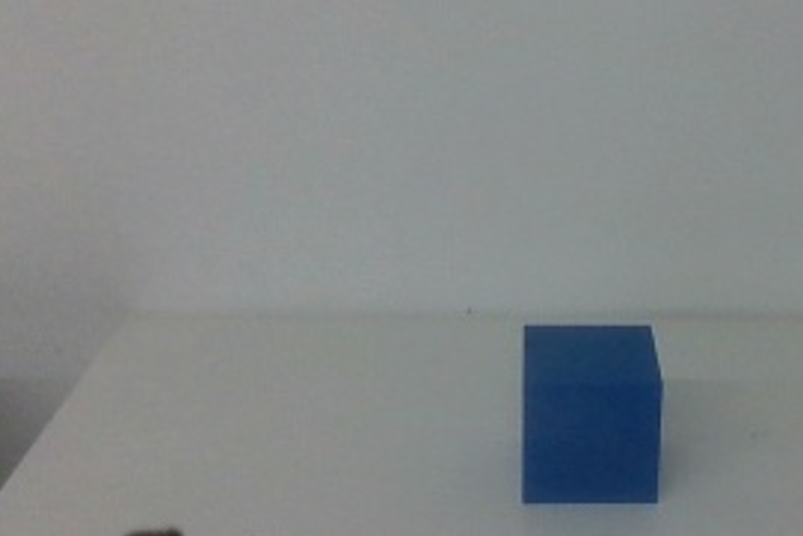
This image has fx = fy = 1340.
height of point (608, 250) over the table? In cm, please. 3.5 centimetres
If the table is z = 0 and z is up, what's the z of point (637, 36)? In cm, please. 13.9 centimetres
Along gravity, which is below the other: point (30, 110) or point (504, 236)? point (504, 236)
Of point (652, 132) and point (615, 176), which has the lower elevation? point (615, 176)
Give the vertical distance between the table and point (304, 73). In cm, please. 12.2 centimetres
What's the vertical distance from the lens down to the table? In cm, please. 27.1 centimetres
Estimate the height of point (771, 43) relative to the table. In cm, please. 13.5 centimetres
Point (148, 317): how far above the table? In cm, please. 0.0 centimetres
